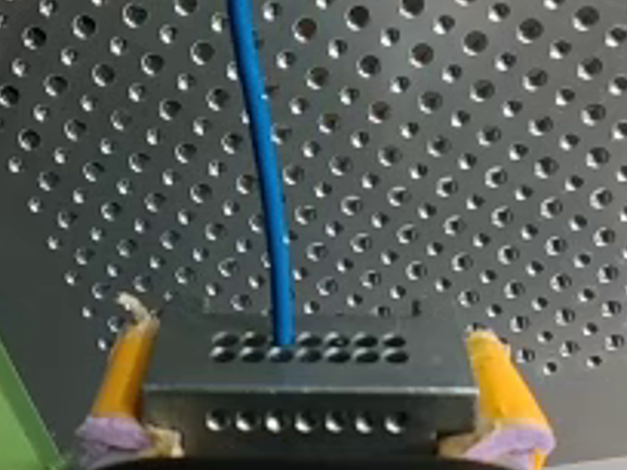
Which is farther from the spot the photo was taken from, the spot at pixel <354, 268> or the spot at pixel <348, 59>?
the spot at pixel <354, 268>
Straight-line distance, the spot at pixel <416, 115> to the spot at pixel <348, 59>? A rough figure will do.
roughly 4 cm
Taking depth into account, what's the distance between the spot at pixel <354, 268> and the spot at pixel <216, 47>? A rough figure will do.
roughly 12 cm
How far is the spot at pixel <241, 158> from me, looking through this camera? A rough figure will do.
roughly 37 cm
So how far away from us is the spot at pixel <29, 152> in this picture? A rough figure will do.
roughly 37 cm
